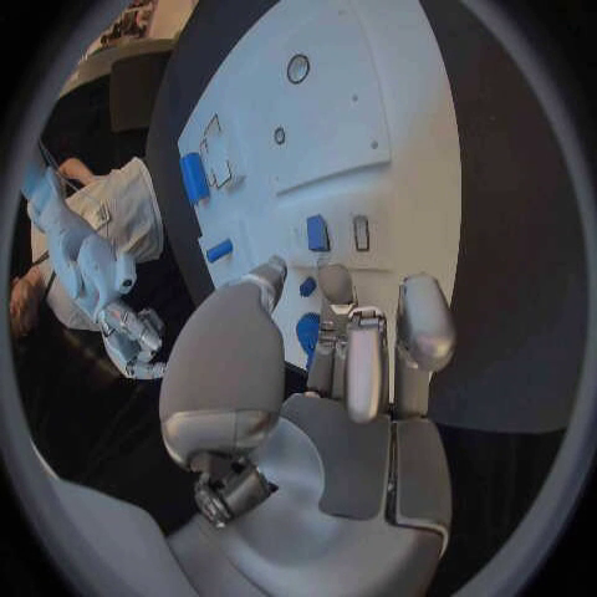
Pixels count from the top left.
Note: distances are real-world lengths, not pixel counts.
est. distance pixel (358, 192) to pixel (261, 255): 13.5 centimeters
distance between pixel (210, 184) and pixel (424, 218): 25.4 centimeters
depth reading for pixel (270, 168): 14.5 centimeters
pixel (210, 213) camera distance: 24.7 centimeters
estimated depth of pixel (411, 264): 11.7 centimeters
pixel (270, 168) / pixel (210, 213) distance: 15.7 centimeters
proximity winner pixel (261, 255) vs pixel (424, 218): pixel (424, 218)
